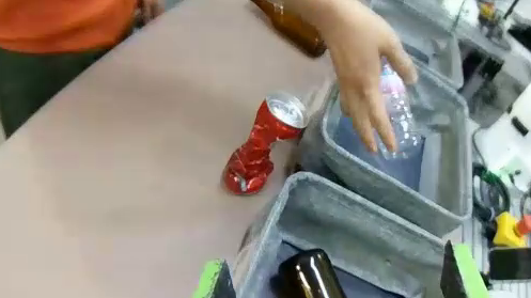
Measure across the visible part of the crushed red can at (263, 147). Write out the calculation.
Physical span ≈ 13.0 cm
Edge pixels: (237, 193), (294, 96)
Span in pixels = √((294 - 237)² + (193 - 96)²) = 113 px
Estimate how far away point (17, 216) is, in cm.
34.7
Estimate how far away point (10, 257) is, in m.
0.32
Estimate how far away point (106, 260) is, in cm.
35.6
